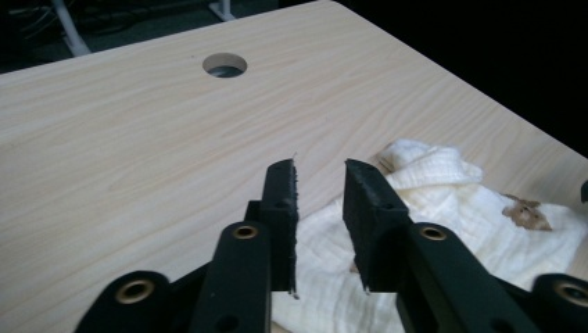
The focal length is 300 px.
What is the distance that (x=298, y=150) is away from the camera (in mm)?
277

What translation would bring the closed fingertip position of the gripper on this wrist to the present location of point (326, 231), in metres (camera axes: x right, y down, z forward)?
(0.015, 0.042, 0.117)

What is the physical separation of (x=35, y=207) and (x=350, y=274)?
22.8 cm

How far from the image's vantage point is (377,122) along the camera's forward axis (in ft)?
1.033

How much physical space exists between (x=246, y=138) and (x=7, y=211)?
17.9 centimetres

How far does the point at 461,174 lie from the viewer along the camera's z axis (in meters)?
0.245

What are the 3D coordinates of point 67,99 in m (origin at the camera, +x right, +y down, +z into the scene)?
(-0.211, -0.063, 0.277)

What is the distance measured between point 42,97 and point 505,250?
0.424m

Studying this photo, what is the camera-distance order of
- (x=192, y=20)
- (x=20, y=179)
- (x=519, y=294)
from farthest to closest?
(x=192, y=20) > (x=20, y=179) > (x=519, y=294)

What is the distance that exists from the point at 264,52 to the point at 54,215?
10.62 inches

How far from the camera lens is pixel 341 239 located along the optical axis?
0.228 m

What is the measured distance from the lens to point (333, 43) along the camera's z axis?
401mm

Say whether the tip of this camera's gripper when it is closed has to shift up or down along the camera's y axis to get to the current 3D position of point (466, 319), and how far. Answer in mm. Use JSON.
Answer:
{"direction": "down", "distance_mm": 17}

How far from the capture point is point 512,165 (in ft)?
0.989

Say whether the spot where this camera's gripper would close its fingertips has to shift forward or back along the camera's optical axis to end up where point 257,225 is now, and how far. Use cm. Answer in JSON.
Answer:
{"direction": "back", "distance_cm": 4.0}

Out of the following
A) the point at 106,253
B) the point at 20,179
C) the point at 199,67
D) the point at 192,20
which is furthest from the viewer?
the point at 192,20

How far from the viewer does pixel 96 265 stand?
7.61 inches

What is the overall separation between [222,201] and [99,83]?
0.611ft

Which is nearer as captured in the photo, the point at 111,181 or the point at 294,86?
the point at 111,181

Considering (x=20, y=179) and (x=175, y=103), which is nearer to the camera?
(x=20, y=179)

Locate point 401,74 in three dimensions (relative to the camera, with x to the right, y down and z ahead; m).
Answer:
(0.135, -0.116, 0.376)

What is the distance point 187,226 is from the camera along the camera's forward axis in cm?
21.8

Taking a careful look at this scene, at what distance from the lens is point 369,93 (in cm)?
34.4

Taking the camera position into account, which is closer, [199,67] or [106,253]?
[106,253]

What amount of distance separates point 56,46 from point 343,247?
1670 millimetres

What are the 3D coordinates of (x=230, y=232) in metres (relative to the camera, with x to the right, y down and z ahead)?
(-0.015, 0.015, 0.070)

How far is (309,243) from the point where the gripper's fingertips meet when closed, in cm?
11.9
